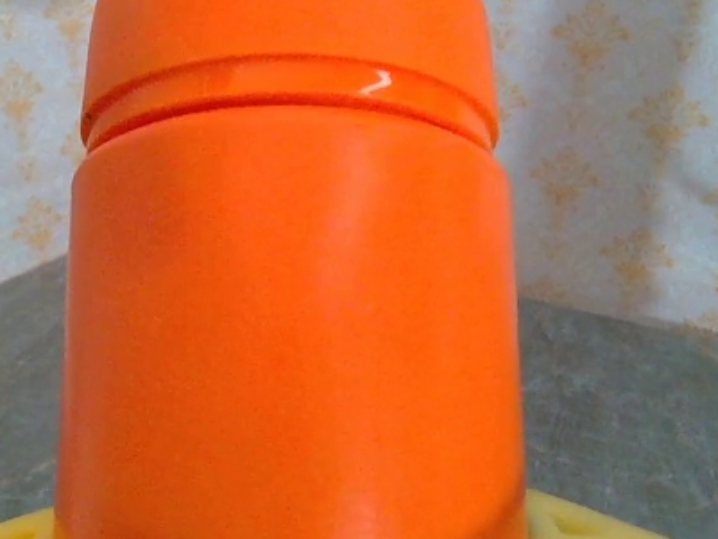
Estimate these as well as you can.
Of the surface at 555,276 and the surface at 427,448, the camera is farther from the surface at 555,276.
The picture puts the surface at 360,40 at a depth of 2.6 in.
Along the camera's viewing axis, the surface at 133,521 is 2.3 in out.
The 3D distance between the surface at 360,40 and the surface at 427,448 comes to 1.5 in.
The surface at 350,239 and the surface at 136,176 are 0.8 in apart.
